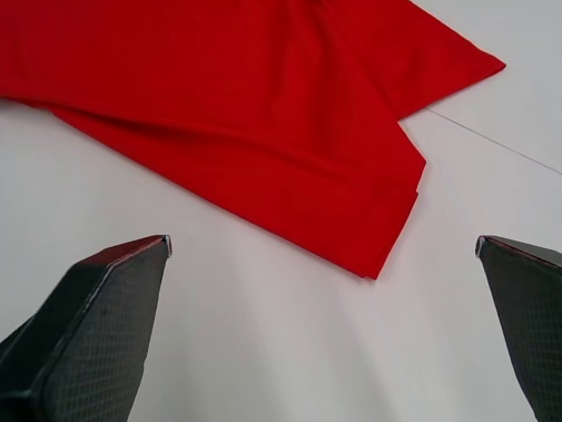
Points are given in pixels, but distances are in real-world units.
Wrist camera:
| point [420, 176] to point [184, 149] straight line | 13cm |
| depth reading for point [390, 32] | 29cm |
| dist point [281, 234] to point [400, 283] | 6cm |
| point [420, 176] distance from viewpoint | 23cm |
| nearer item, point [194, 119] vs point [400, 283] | point [400, 283] |
